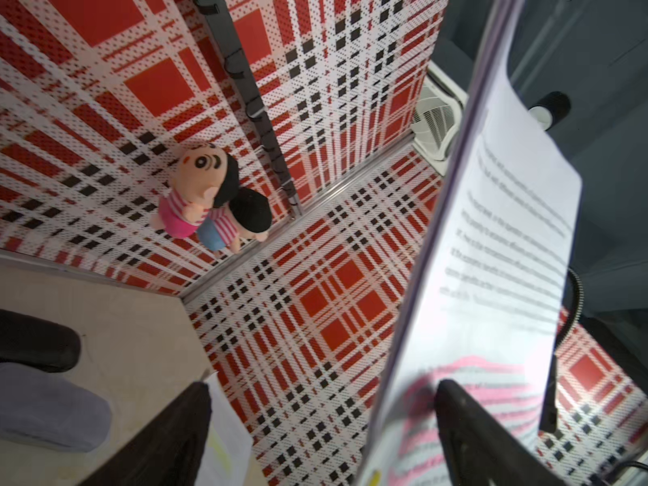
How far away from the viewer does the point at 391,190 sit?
3.146 ft

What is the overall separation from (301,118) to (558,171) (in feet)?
1.799

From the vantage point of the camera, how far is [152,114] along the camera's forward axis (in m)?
0.423

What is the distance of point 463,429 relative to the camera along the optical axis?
77 millimetres

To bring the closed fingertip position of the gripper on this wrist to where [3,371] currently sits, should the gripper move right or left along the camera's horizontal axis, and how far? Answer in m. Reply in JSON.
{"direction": "left", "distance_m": 0.353}

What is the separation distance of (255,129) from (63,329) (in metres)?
0.418

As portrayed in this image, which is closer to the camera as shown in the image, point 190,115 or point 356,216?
point 190,115

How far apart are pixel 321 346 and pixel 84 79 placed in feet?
2.506

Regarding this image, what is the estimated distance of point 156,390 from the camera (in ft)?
1.752

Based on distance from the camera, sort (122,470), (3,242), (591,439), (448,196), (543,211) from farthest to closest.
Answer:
(591,439)
(3,242)
(543,211)
(448,196)
(122,470)

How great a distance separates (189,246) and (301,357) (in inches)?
17.81

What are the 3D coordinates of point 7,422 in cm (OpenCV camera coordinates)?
(-33.5, 17.7, 28.6)

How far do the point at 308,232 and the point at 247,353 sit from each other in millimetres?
415

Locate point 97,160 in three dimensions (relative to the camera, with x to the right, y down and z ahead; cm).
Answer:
(-36.4, -12.4, 43.4)

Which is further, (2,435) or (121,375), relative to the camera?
(121,375)

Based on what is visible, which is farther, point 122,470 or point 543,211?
point 543,211

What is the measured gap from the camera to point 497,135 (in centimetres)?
9.8

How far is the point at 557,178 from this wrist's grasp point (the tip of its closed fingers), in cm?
15.1

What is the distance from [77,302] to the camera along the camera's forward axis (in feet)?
1.601

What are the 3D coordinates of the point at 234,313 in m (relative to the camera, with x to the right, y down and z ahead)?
(-0.294, 0.218, 0.897)

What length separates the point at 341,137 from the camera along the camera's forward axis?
2.483ft

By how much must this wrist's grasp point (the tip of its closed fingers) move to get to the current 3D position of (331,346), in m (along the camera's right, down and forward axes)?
(0.024, 0.249, 0.746)

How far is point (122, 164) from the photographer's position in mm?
463

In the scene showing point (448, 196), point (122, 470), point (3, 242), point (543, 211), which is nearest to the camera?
point (122, 470)

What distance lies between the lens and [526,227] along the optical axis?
127 millimetres

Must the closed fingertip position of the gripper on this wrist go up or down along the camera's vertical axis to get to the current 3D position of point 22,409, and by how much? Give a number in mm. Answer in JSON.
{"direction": "down", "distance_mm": 121}

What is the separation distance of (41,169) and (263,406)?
28.87 inches
